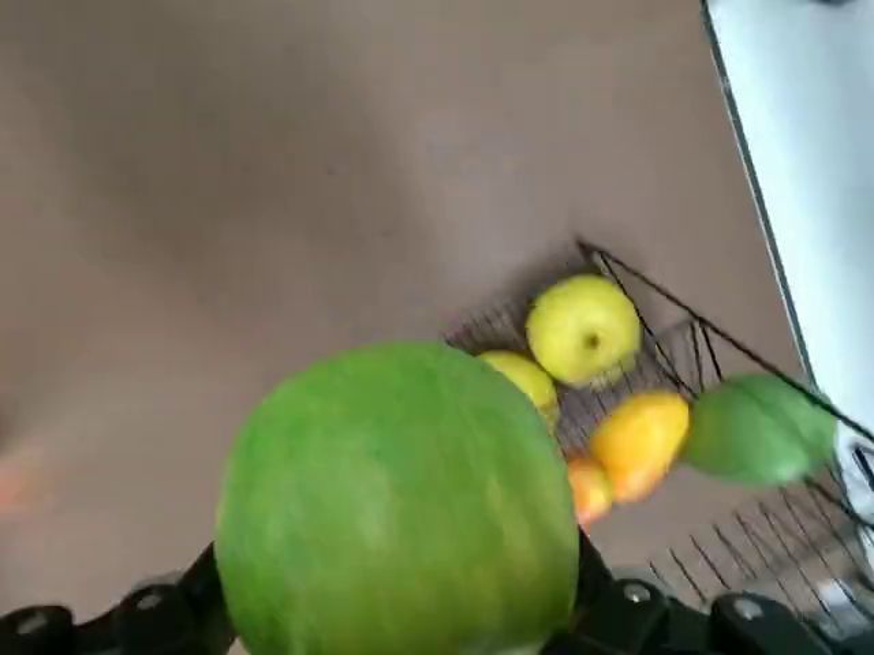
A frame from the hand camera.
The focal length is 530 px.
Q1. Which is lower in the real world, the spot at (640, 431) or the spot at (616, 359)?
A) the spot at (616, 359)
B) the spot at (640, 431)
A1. A) the spot at (616, 359)

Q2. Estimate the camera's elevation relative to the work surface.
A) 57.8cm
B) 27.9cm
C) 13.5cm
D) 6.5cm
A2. A) 57.8cm

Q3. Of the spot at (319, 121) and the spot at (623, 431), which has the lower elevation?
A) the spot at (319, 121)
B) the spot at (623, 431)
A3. A) the spot at (319, 121)

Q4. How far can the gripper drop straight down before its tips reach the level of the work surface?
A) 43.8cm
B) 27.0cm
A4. A) 43.8cm

